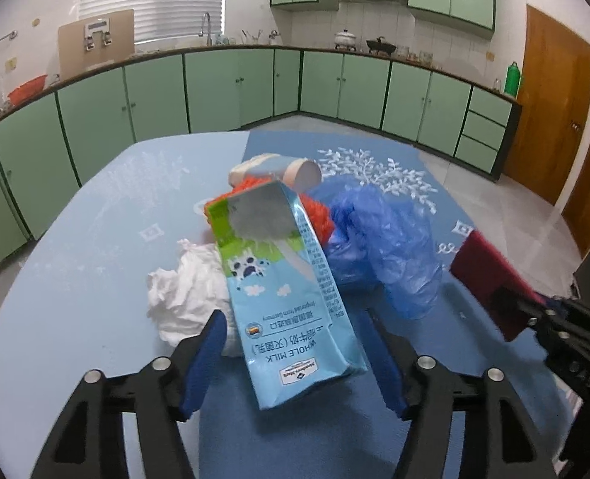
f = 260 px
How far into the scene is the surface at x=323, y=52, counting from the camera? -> The surface at x=323, y=52 sits about 1.98 meters away.
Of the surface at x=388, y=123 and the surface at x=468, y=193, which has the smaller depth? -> The surface at x=468, y=193.
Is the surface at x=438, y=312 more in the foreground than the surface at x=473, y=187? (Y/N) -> Y.
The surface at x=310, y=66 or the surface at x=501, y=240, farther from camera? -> The surface at x=310, y=66 is more distant.
